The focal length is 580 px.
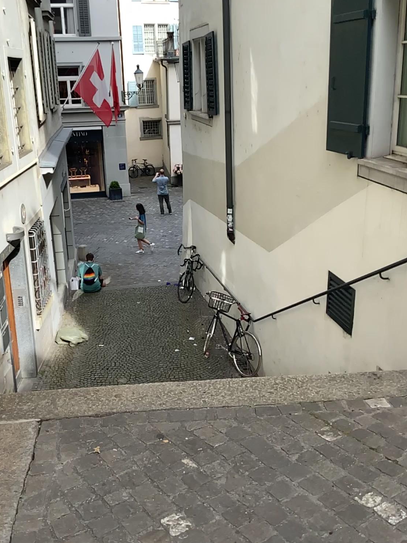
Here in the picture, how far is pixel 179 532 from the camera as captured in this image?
207 cm

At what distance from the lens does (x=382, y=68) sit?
4.39 meters

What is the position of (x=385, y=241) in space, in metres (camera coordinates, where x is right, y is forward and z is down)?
(1.43, 4.65, -0.24)

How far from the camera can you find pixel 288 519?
2.13 m

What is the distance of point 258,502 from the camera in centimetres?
222

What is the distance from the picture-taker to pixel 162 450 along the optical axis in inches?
101

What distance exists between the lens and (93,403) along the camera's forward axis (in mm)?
2968

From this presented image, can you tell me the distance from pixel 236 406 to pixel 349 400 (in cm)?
56

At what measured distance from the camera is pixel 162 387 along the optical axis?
3.11 meters

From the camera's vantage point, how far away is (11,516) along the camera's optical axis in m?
2.17

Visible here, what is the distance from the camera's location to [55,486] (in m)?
2.34

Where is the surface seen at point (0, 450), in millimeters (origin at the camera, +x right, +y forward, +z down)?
(-889, 2556, 782)

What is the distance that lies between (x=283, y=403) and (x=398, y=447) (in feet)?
1.93

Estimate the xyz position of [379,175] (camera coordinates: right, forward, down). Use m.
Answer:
(1.37, 4.57, -0.75)
